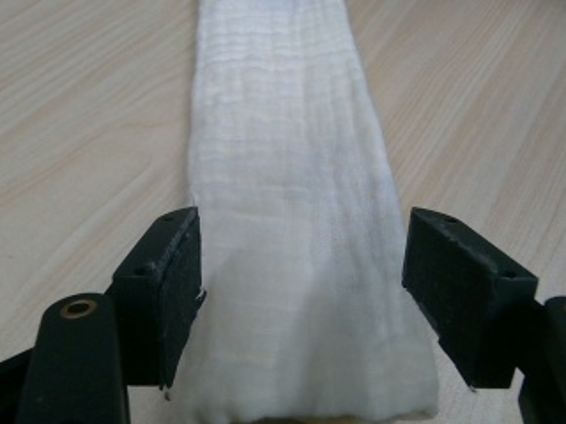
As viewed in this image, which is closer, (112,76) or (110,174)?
(110,174)

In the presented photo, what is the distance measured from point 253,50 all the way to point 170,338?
16.2 centimetres

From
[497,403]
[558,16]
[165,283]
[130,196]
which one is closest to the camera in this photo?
[165,283]

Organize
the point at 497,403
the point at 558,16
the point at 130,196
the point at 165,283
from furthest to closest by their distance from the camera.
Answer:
the point at 558,16
the point at 130,196
the point at 497,403
the point at 165,283

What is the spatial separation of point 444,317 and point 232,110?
0.417ft

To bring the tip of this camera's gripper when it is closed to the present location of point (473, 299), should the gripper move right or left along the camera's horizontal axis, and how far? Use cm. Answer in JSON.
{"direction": "right", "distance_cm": 3.0}

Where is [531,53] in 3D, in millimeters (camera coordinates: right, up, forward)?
(131, 84, 206)

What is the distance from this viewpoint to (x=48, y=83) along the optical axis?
0.571 feet

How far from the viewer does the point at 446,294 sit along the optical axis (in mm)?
83

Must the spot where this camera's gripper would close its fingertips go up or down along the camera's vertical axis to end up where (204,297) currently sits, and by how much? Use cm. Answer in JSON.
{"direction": "down", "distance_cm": 2.2}

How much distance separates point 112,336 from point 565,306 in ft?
0.24

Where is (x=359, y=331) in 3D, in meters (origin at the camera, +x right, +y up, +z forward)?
(0.026, -0.041, 0.131)

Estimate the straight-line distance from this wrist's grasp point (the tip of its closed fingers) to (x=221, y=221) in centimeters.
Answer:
4.5

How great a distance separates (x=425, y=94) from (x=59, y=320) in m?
0.18

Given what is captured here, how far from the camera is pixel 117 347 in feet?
0.18

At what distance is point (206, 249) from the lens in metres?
0.14

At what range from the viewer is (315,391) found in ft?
0.40

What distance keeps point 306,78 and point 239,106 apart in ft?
0.12

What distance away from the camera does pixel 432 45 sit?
0.20m

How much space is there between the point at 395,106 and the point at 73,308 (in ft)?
0.53

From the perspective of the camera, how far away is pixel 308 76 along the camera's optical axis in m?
0.19

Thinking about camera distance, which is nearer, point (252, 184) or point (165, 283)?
point (165, 283)

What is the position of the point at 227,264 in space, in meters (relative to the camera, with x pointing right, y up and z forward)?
(-0.020, -0.019, 0.139)

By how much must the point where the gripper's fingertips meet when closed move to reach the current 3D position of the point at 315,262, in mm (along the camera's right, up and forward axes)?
(6, -11, 28)

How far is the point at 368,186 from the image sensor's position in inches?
6.26

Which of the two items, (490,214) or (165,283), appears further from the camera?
(490,214)

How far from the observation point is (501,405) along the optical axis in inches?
4.85
